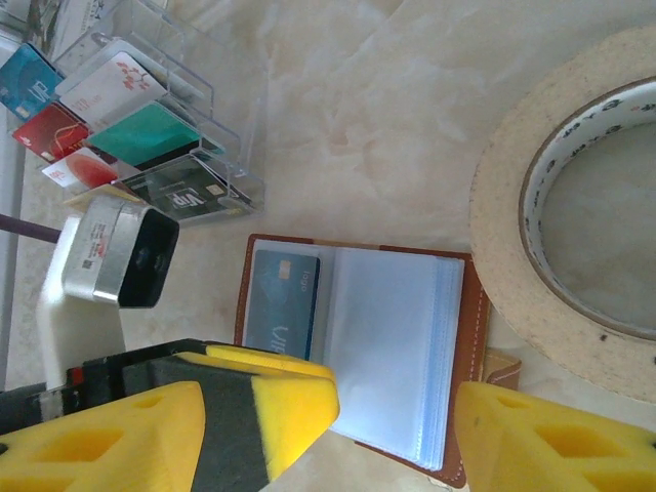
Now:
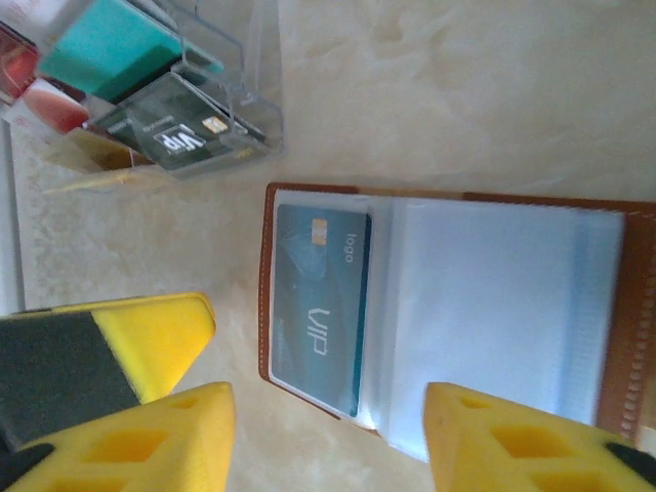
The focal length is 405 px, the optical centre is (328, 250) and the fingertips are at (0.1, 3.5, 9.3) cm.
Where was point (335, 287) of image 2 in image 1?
[293, 310]
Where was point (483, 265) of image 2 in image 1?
[387, 294]
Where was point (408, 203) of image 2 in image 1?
[345, 251]
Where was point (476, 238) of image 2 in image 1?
[384, 275]
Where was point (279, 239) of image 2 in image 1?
[255, 275]
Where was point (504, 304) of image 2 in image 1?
[398, 321]
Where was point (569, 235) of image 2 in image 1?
[434, 274]
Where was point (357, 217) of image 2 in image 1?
[311, 260]
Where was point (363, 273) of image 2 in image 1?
[312, 299]
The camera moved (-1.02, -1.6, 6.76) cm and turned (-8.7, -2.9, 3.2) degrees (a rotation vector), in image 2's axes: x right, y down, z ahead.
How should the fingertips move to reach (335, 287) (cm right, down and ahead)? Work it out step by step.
In image 1: (293, 310)
Lens distortion: small
Without the rotation = (293, 310) rotated by (8.7, 2.9, -3.2) degrees = (316, 249)
Parallax in y = 249 - 287 = -38 px
Pixels from centre = 249 - 250 = -1 px
Depth = (focal length * move down - pixels from centre * move ahead) / parallax = (405 * (-1.6) - (-1) * 6.76) / (-38) = (-648 - (-6.76)) / (-38) = -641.24 / (-38) = 16.9 cm
Right of the camera = (x - centre x) * depth / focal length = (335 - 328) * 16.9 / 405 = 0.3 cm
Down from the camera = (y - centre y) * depth / focal length = (287 - 250) * 16.9 / 405 = 1.5 cm
Offset = (right, down, depth) - fingertips = (0.3, 1.5, 16.9) - (0.1, 3.5, 9.3) = (0.2, -2.0, 7.6) cm
Would the fingertips close on that exact spot? no
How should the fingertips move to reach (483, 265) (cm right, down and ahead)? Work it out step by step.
In image 1: (387, 294)
Lens distortion: small
Without the rotation = (387, 294) rotated by (8.7, 2.9, -3.2) degrees = (408, 229)
Parallax in x = 408 - 483 = -75 px
Pixels from centre = 408 - 328 = 80 px
Depth = (focal length * move right - pixels from centre * move ahead) / parallax = (405 * (-1.02) - 80 * 6.76) / (-75) = (-413.1 - 540.8) / (-75) = -953.9 / (-75) = 12.7 cm
Right of the camera = (x - centre x) * depth / focal length = (483 - 328) * 12.7 / 405 = 4.9 cm
Down from the camera = (y - centre y) * depth / focal length = (265 - 250) * 12.7 / 405 = 0.5 cm
Offset = (right, down, depth) - fingertips = (4.9, 0.5, 12.7) - (0.1, 3.5, 9.3) = (4.8, -3.0, 3.4) cm
Would the fingertips close on that exact spot? no
